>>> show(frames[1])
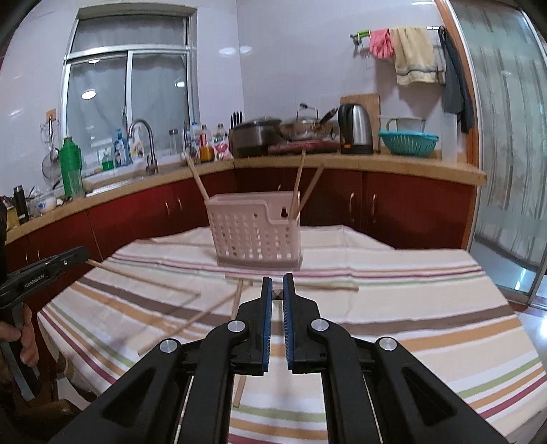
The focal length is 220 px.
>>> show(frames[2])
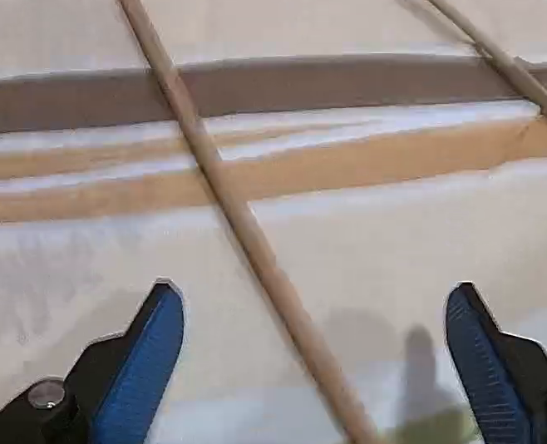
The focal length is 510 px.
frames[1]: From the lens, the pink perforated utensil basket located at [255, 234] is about 16 inches away.
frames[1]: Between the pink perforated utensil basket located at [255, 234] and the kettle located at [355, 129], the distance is 26 inches.
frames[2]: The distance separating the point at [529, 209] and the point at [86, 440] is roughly 6 inches.
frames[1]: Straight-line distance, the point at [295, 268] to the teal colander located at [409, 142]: 30 inches.
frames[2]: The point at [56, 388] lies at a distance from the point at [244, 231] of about 3 inches.
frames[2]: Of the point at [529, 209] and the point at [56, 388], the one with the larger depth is the point at [529, 209].
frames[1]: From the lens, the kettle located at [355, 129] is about 31 inches away.
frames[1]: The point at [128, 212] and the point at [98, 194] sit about 6 inches from each other.
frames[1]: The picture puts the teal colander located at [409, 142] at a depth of 29 inches.
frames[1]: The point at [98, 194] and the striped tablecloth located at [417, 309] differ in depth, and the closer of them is the striped tablecloth located at [417, 309].
